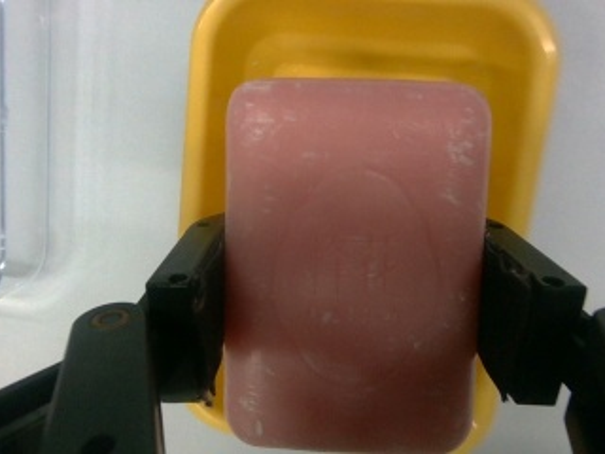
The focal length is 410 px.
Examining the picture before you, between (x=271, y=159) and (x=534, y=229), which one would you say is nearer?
(x=271, y=159)

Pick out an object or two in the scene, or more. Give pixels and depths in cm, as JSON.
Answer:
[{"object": "pink soap bar", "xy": [356, 275], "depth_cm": 8.1}, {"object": "yellow soap dish", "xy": [528, 86], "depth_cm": 10.1}]

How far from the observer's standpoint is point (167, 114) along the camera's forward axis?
0.15 meters

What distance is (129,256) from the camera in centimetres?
15.7

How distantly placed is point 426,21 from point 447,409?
9.4cm

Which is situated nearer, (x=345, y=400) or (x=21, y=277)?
(x=345, y=400)

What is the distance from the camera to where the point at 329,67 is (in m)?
0.13

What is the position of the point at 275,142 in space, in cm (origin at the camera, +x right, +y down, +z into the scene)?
(-0.5, -1.6, 7.8)

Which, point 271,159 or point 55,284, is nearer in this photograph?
point 271,159

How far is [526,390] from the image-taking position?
0.238ft

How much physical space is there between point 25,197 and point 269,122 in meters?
0.13

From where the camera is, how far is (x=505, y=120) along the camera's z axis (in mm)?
109

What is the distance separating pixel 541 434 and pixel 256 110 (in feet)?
0.51

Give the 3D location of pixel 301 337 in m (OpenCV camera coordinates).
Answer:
(0.000, 0.022, 0.082)

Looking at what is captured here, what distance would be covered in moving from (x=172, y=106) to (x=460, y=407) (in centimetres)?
12.9

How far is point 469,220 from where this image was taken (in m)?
0.08

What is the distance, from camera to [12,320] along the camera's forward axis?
0.17 meters

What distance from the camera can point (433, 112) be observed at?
0.08m
